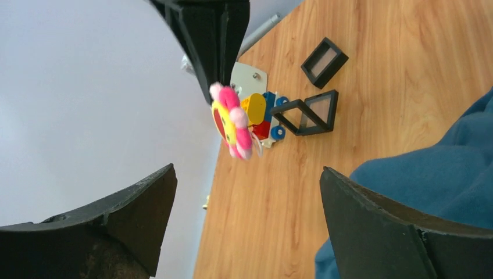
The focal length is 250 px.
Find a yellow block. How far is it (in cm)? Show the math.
Location: (254, 104)
Edge pixels: (250, 95), (260, 123)
Apparent span = √((260 − 250)² + (123 − 95)²) = 30 px
True span ≈ 5.5 cm
Depth = focal length × true span ÷ apparent span = 250 × 5.5 ÷ 30 = 45.8 cm
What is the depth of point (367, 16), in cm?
40.6
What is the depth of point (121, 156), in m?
0.600
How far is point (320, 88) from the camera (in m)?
0.441
